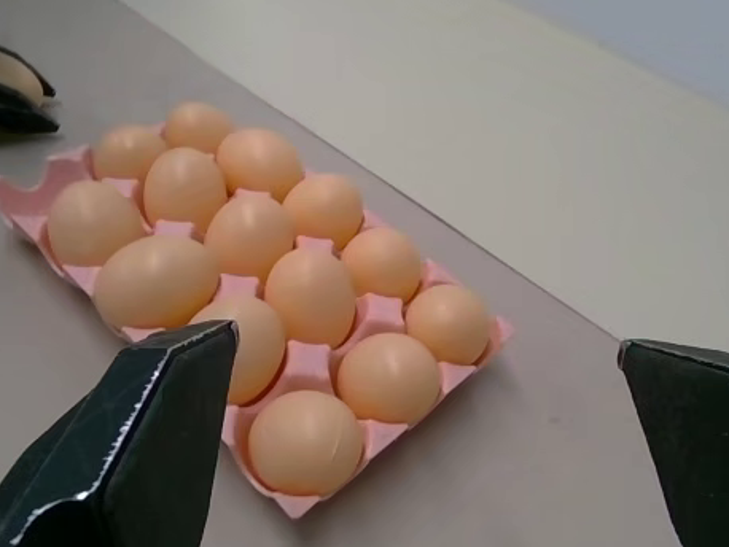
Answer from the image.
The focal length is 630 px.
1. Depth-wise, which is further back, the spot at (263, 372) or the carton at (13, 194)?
carton at (13, 194)
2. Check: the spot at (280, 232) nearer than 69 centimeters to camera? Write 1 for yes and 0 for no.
1
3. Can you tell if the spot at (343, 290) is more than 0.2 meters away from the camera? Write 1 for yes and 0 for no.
1
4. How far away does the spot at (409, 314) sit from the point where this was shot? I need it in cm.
27.4
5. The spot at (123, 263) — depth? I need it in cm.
25.4
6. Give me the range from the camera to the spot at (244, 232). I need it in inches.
11.0
